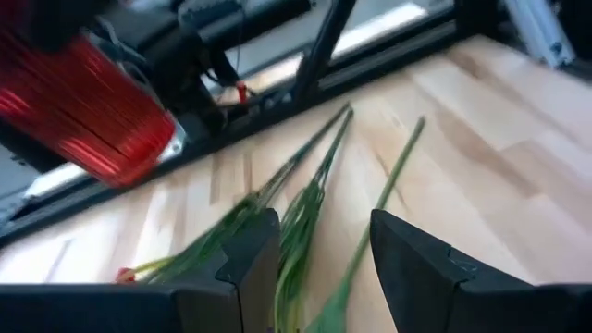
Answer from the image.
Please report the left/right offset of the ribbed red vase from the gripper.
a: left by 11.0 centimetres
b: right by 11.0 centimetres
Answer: a
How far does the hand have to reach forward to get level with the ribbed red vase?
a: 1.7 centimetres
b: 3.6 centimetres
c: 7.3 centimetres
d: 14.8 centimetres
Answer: b
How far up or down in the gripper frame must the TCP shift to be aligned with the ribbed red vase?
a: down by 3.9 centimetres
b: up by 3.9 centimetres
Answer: b
